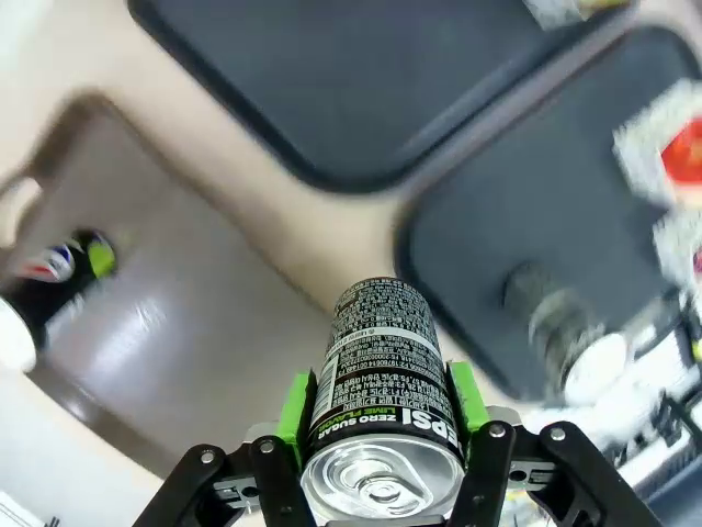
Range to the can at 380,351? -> 0.125 metres
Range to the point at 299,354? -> 0.318 metres
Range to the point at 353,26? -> 0.212 metres
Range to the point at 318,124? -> 0.239 metres
